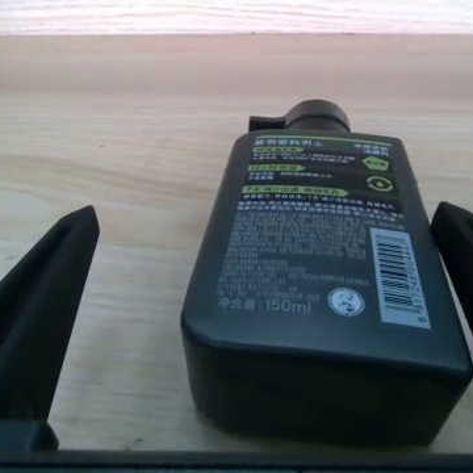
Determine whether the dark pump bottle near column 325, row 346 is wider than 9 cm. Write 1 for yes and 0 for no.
0

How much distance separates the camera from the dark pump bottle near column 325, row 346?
Roughly 88 mm.

